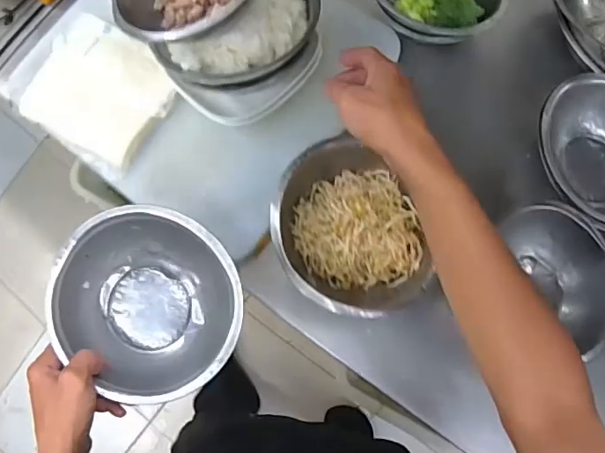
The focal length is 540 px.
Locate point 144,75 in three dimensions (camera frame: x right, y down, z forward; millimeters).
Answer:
(-178, -174, 583)

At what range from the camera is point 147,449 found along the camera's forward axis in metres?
1.247

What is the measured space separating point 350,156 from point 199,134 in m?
0.166

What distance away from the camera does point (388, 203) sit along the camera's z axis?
1.787ft

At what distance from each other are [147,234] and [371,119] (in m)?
0.236

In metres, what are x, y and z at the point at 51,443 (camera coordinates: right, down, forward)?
(-0.198, 0.175, 0.374)

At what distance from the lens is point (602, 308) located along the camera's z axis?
0.450 meters

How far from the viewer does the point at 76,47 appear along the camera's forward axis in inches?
23.28

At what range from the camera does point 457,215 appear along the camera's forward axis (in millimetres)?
372

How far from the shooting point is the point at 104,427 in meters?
1.272

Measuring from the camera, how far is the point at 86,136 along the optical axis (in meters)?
0.569

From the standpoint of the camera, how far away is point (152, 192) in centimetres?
56.0

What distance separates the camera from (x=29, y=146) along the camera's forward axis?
1.492 m

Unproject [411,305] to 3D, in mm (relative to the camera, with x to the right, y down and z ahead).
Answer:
(112, 81, 545)
